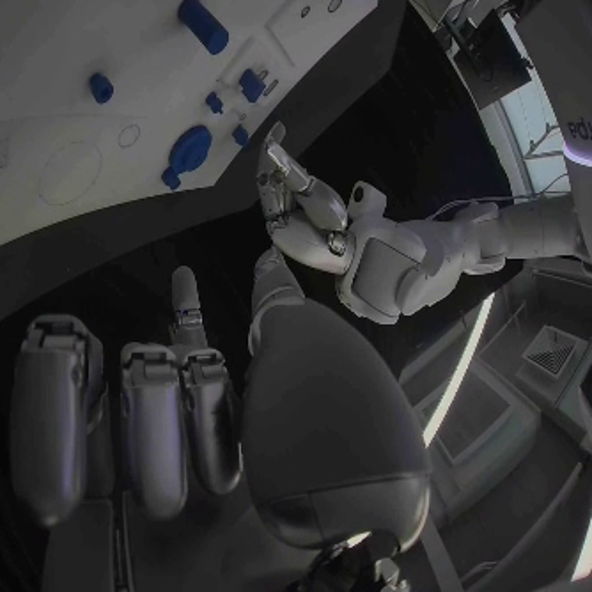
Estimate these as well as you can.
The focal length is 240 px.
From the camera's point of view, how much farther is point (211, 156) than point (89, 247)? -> 9.8 cm.
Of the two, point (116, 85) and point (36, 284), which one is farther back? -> Point (36, 284).
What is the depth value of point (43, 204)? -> 12.4 cm.
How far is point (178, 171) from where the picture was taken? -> 26.9 cm.
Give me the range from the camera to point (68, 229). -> 18.1 cm.
